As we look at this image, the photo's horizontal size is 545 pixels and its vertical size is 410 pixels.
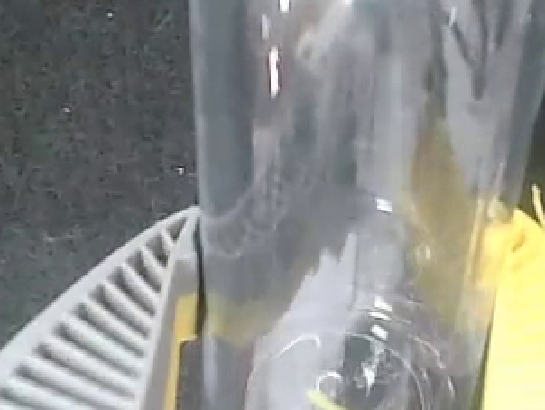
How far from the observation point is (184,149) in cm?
19.9

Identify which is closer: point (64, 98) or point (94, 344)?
point (94, 344)

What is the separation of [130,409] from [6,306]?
127mm

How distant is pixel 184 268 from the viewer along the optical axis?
11.8cm

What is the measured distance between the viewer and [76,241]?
0.679ft

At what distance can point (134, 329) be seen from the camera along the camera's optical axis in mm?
106

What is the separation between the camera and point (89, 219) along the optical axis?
205 mm

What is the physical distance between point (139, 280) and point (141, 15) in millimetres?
99

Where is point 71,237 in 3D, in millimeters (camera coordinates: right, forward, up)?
(-49, 207, -8)

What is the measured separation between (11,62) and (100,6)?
0.084ft

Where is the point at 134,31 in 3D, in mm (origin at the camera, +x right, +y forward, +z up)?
(-33, 195, 41)

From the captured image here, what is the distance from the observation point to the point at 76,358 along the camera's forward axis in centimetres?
10.0

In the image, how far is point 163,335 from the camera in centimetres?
10.7

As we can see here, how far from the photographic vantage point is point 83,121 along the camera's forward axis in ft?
0.659
